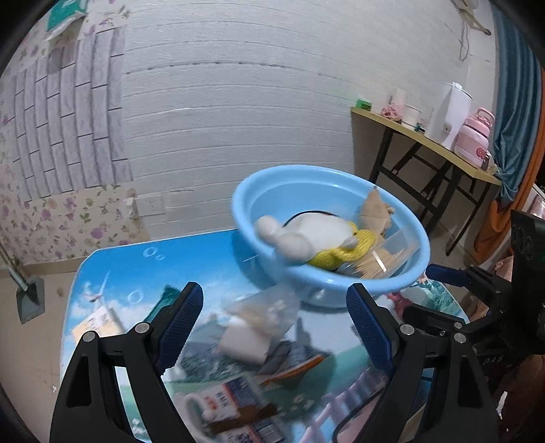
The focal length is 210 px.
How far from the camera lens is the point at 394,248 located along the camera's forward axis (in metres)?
0.186

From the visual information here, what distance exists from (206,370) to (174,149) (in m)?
0.694

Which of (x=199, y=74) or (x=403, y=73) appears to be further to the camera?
(x=403, y=73)

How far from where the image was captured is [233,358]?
0.176m

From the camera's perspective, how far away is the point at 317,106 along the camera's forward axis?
28.03 inches

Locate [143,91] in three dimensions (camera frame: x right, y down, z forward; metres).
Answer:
(-0.415, -0.435, 0.467)

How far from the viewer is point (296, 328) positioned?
213 mm

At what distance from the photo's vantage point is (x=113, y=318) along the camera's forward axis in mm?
172

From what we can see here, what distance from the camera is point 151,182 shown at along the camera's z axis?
68.0cm

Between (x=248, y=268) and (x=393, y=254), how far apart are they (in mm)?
183

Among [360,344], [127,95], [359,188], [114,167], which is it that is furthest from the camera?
[114,167]

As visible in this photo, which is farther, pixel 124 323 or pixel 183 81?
pixel 183 81

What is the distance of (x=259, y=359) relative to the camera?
16.0 cm

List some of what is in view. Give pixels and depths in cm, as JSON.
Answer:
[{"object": "white block", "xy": [244, 344], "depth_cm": 16.8}]

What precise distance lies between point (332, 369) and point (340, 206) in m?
0.259

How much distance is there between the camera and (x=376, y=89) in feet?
2.348

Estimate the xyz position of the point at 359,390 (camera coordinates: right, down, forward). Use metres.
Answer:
(0.088, 0.168, 0.153)

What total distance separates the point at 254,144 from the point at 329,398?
774 mm
